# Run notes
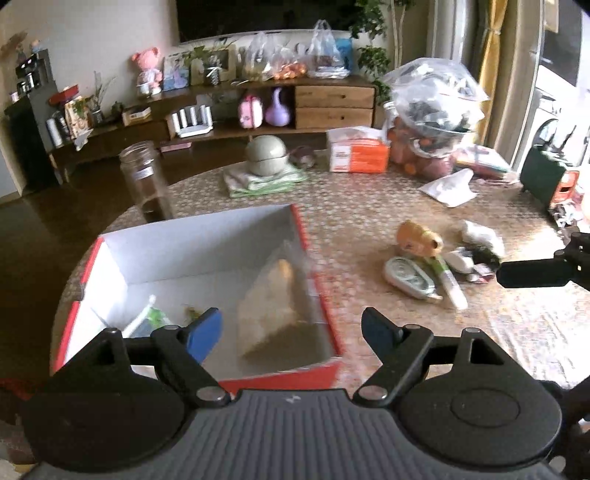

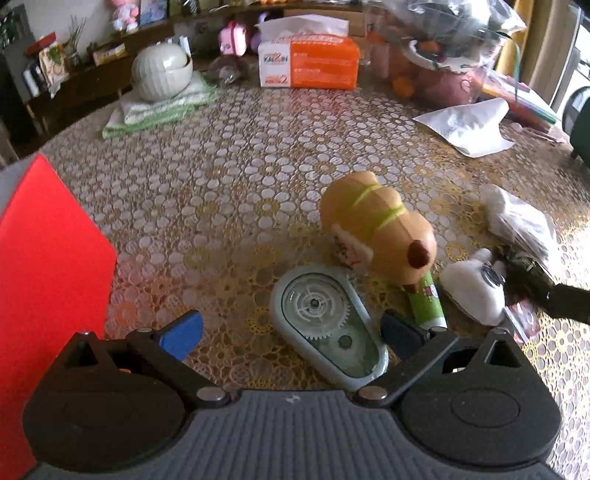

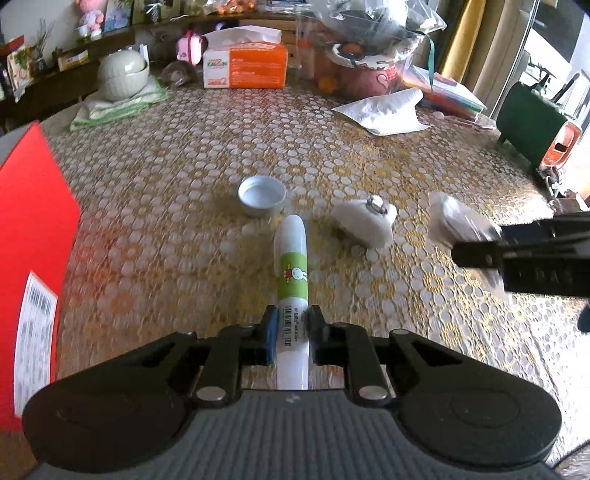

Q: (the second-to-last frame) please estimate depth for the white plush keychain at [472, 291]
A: roughly 14.4 cm
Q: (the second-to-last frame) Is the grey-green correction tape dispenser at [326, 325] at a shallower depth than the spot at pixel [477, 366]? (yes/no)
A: no
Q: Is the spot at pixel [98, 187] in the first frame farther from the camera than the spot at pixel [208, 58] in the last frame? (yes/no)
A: yes
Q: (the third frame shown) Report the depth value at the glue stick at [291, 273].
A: roughly 16.5 cm
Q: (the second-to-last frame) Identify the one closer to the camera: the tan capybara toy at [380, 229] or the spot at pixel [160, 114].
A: the tan capybara toy at [380, 229]
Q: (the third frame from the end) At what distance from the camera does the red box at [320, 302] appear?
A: roughly 24.2 cm
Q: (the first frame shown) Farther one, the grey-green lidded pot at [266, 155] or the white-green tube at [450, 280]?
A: the grey-green lidded pot
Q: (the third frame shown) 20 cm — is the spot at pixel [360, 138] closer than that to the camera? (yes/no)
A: no
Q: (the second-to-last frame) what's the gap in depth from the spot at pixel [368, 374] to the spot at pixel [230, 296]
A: roughly 4.3 cm
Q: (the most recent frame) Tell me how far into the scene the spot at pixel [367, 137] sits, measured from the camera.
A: roughly 33.1 cm
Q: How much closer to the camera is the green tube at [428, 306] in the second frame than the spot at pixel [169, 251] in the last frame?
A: 5.4 cm
